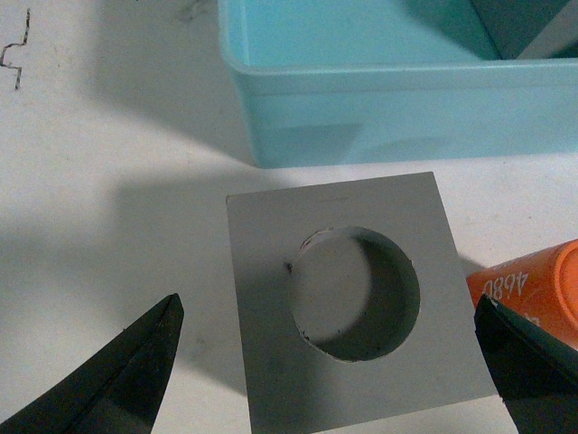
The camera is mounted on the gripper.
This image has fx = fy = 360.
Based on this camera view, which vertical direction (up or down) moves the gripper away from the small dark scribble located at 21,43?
down
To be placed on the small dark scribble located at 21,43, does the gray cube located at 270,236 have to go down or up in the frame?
up
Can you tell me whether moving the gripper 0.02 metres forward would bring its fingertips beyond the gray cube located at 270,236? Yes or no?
no
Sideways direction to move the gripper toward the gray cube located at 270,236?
left
